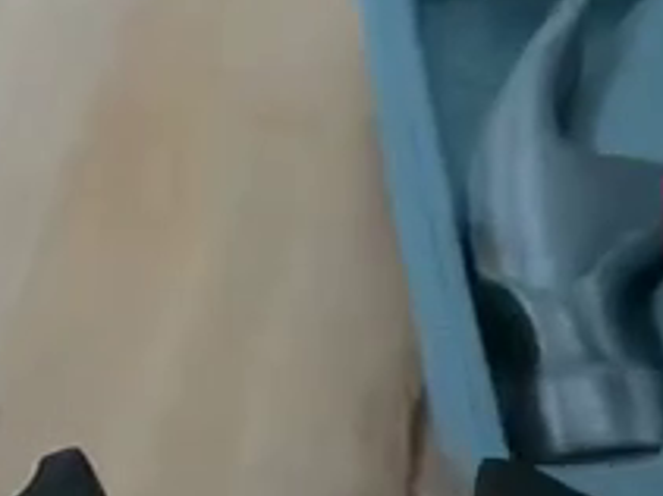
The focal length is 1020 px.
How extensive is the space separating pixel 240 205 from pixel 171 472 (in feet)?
0.170

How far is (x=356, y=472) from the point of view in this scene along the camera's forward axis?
0.478ft

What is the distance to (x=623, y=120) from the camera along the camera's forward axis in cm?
15.4

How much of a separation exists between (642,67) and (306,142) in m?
0.058

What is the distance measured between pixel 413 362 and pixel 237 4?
0.308 feet

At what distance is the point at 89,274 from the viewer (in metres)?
0.174

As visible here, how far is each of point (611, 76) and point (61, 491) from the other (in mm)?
107

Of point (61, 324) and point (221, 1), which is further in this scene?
point (221, 1)

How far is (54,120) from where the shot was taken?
0.651ft

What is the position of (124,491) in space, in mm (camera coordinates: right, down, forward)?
(-31, 36, 147)

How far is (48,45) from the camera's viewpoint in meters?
0.213

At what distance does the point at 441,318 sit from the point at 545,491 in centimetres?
3.6

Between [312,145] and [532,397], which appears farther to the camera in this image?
[312,145]

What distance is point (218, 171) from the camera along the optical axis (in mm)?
185

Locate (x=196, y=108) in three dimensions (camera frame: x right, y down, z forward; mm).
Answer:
(-26, -26, 196)

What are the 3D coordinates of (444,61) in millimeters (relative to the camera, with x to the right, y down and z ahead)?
(18, -31, 178)

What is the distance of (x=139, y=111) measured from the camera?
0.197m

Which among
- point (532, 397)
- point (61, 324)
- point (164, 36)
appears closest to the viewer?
point (532, 397)

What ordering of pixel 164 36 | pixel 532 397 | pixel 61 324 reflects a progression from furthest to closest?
pixel 164 36 → pixel 61 324 → pixel 532 397

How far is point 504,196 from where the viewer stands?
0.147 metres

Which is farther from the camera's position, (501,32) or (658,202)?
(501,32)

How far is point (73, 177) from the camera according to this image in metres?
0.188
